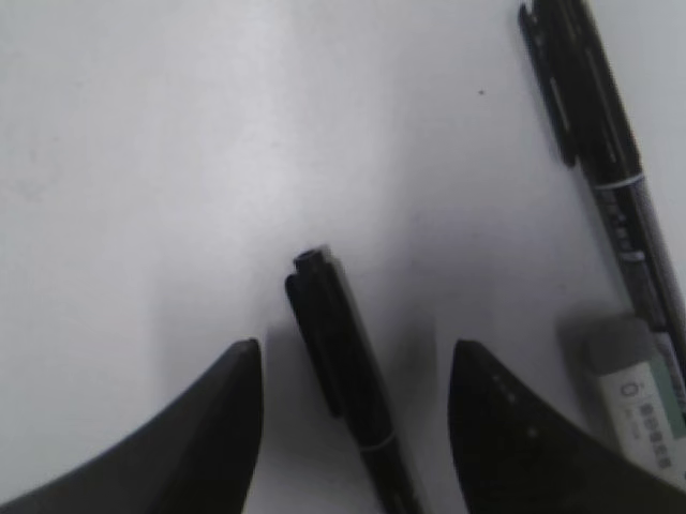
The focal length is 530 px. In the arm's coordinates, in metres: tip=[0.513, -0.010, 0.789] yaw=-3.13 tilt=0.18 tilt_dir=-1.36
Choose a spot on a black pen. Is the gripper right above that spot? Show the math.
Black pen: pixel (340, 364)
Where the gripper would land: (353, 362)
Offset right in the picture ≈ -0.003 m
Offset up in the picture ≈ -0.001 m
Picture right, in the arm's axes = (cos(yaw), sin(yaw)) = (cos(-3.13), sin(-3.13)) = (-1.000, -0.012)
Picture up, in the arm's axes = (-sin(yaw), cos(yaw)) = (0.012, -1.000)
Move = offset right × picture right + offset up × picture up = -0.003 × (-1.000, -0.012) + (-0.001) × (0.012, -1.000) = (0.003, 0.001) m
Target = tip + move = (0.513, -0.010) + (0.003, 0.001) = (0.516, -0.009) m
Length of the move = √(0.003² + 0.001²) = 0.003 m
Lined up (within 0.02 m)? 0.003 < 0.02, so yes
